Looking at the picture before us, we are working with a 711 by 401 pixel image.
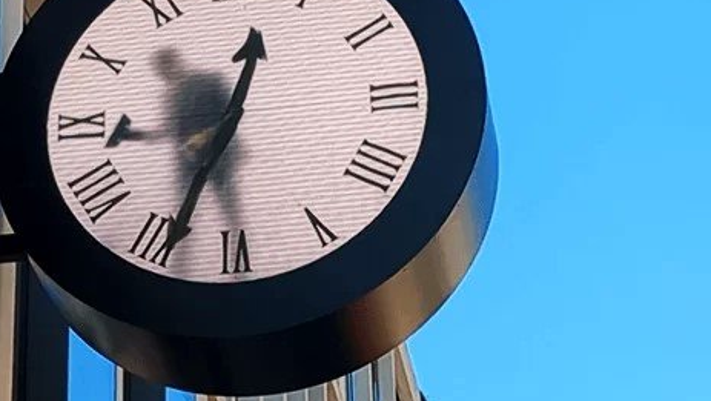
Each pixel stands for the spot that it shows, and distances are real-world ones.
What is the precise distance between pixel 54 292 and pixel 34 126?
0.74 m

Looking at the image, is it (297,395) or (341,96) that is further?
(297,395)

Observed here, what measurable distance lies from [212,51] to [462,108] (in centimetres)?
101

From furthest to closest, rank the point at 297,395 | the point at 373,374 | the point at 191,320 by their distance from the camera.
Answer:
the point at 373,374 → the point at 297,395 → the point at 191,320

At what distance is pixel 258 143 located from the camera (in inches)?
346

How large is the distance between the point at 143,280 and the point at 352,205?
767 millimetres

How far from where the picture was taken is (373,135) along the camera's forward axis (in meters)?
8.73

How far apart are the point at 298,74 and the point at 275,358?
3.87ft

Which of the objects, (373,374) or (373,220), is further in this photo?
(373,374)

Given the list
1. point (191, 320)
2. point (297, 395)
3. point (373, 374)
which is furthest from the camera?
point (373, 374)

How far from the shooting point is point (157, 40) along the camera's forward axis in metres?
9.17

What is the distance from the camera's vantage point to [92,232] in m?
8.61

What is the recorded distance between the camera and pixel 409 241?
8336 millimetres

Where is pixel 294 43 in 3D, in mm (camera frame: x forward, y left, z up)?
(9067, 226, 576)

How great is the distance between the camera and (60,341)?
438 inches

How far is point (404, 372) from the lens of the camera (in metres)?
36.1

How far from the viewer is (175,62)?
905 cm

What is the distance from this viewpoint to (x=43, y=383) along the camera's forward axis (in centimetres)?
1109

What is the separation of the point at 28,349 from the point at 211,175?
8.98 feet

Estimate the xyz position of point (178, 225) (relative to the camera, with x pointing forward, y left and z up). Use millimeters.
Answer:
(8560, 613, -85)

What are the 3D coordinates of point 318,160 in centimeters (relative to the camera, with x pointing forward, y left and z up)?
(872, 13, 14)

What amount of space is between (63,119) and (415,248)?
154 centimetres
